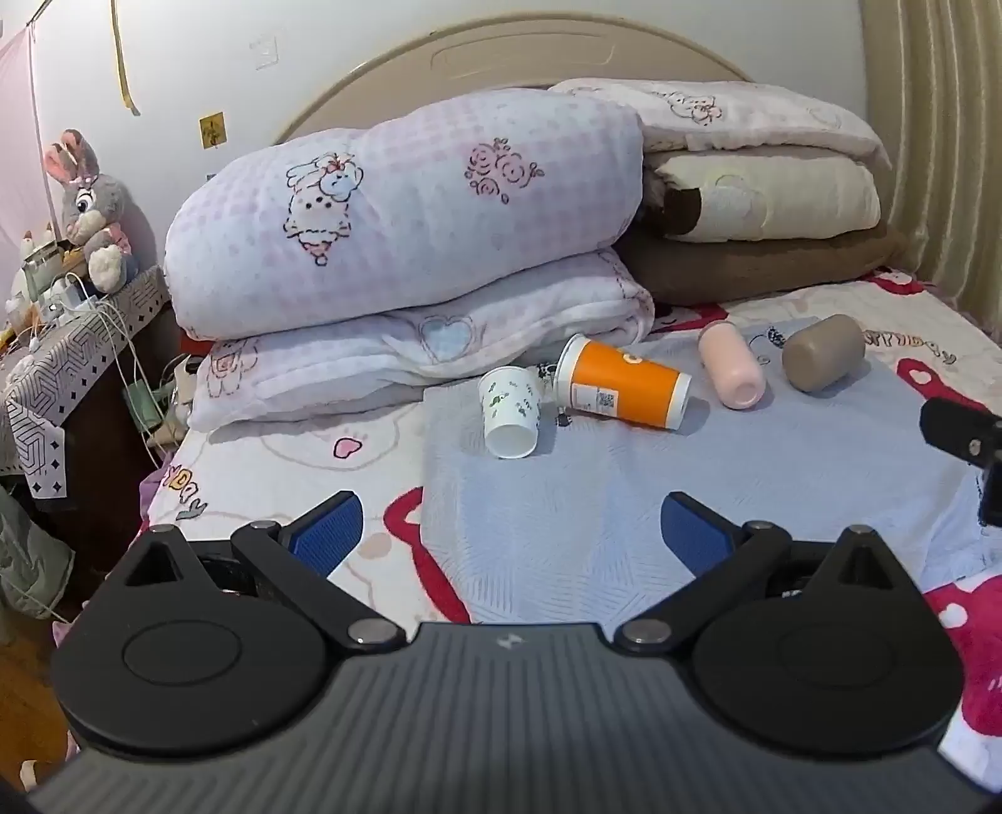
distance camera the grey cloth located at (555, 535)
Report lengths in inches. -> Depth: 15.6 in.
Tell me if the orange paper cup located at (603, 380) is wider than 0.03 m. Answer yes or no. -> Yes.
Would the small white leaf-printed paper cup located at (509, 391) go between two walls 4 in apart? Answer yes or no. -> Yes.
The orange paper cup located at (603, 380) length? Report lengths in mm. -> About 140 mm, I think.
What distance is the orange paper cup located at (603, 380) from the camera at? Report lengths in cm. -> About 47.5 cm.
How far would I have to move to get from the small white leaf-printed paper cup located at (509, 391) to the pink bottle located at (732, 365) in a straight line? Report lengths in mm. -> Roughly 248 mm.
